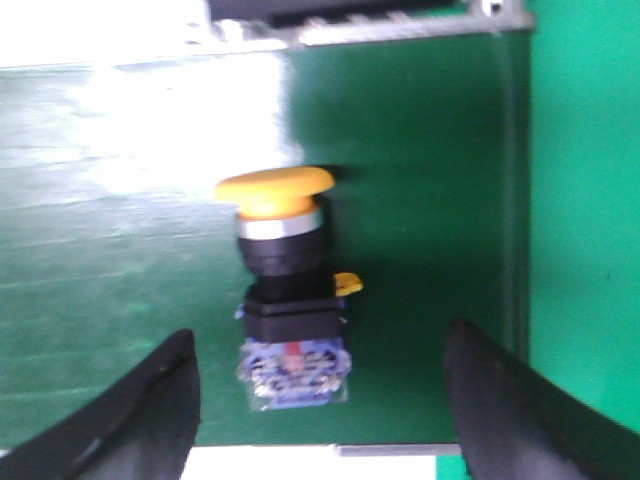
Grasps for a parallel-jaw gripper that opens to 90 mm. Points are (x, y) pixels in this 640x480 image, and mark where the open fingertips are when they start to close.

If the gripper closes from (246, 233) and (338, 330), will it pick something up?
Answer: No

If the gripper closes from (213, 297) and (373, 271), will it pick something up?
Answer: Yes

